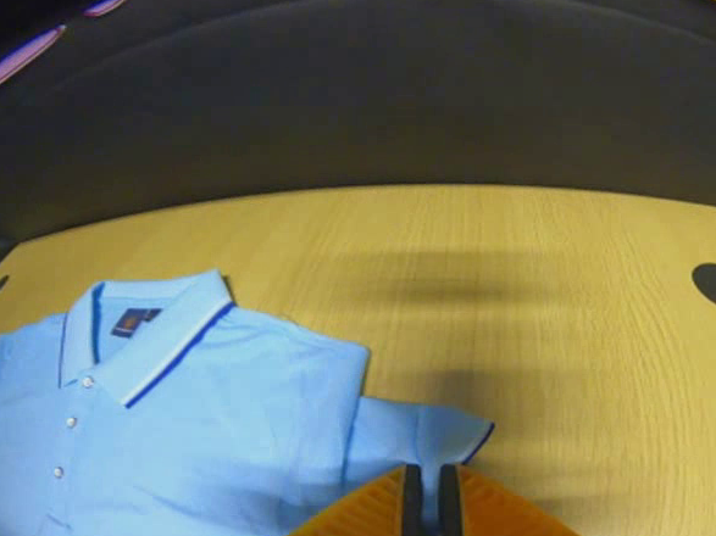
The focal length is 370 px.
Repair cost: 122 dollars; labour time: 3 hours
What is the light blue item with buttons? A polo shirt
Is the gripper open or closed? The gripper is nearly closed, with a small gap between its fingers.
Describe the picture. A light blue polo shirt lies on a wooden table, with orange and black gripper fingers at the bottom edge and a dark area along the top.
If I'm looking through this camera, how far away is the yellow wooden table near <621, 359>? 6.2 in
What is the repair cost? 122 dollars
What distance is the light blue polo shirt near <157, 445> from the camera at? 6.0 in
